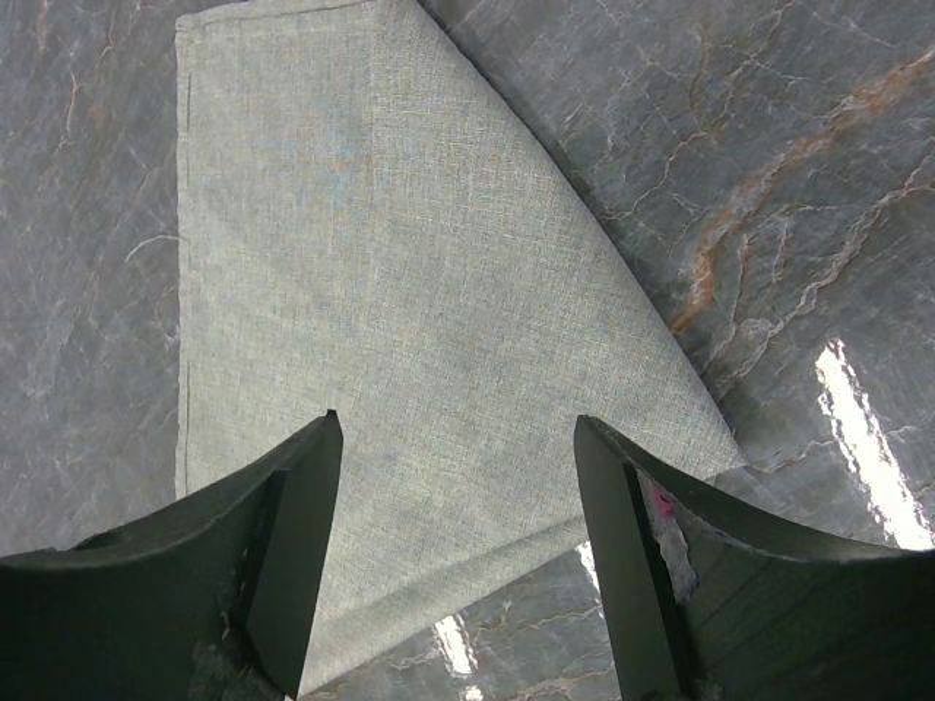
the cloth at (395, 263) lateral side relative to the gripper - left
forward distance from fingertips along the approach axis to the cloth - 5.1 inches
